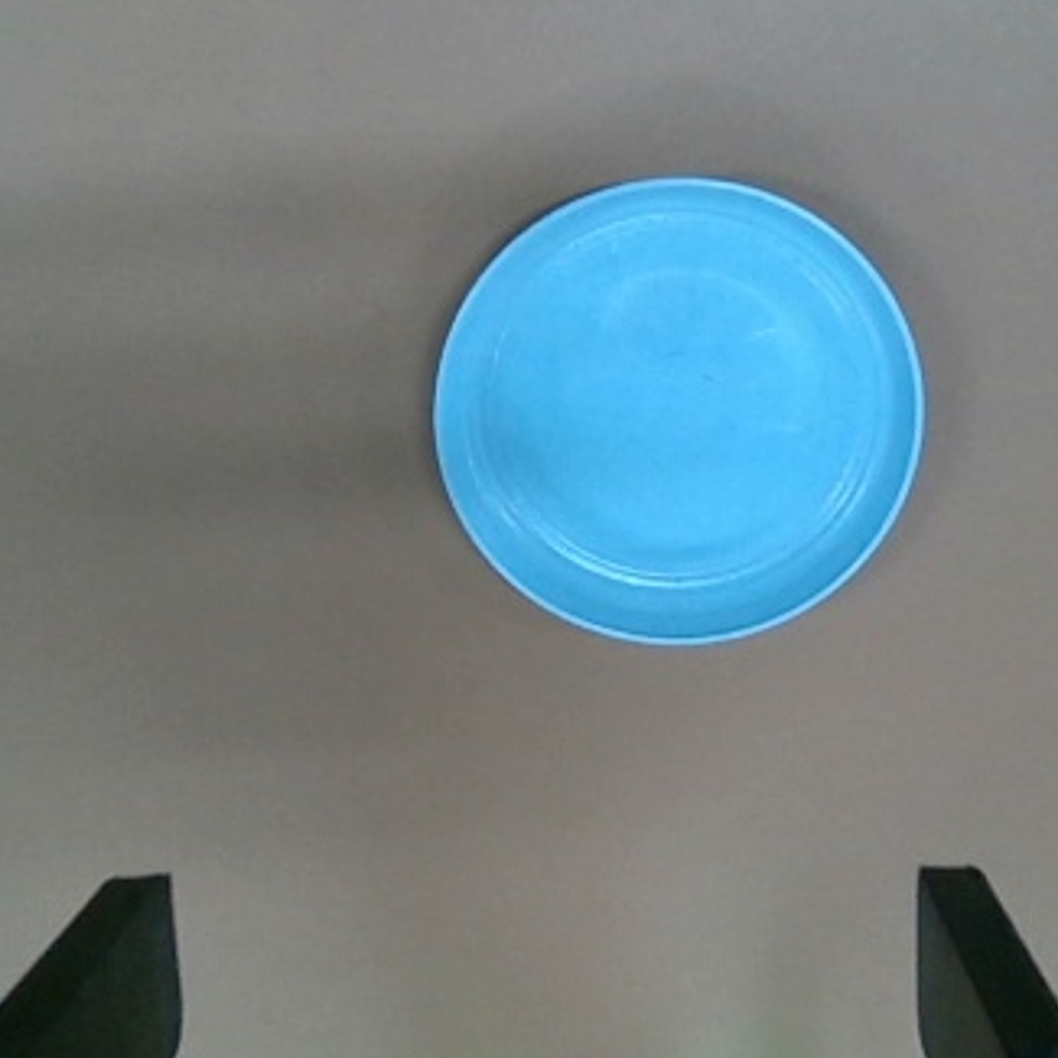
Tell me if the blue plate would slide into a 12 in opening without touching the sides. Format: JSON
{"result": true}
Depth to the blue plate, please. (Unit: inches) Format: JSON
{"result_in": 20.5}
